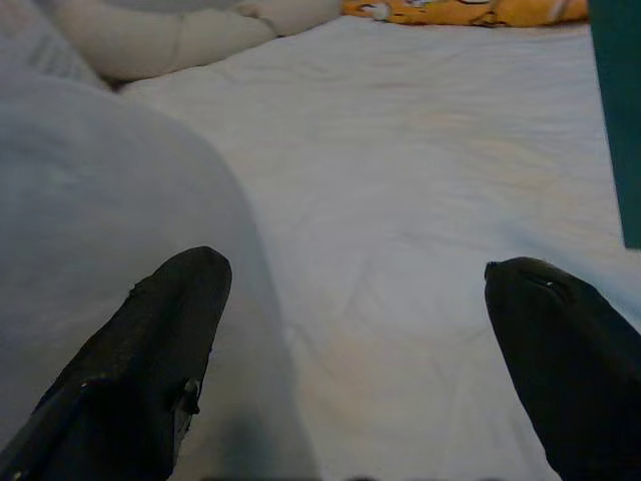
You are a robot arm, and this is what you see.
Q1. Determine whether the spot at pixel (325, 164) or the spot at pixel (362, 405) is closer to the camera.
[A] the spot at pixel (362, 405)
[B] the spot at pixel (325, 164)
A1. A

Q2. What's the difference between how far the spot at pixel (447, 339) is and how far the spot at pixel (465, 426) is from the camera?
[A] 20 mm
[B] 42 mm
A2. B

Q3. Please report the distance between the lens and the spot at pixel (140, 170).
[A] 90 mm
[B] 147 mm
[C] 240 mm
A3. C

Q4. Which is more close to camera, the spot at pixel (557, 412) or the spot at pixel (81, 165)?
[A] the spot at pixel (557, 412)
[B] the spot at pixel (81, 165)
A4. A

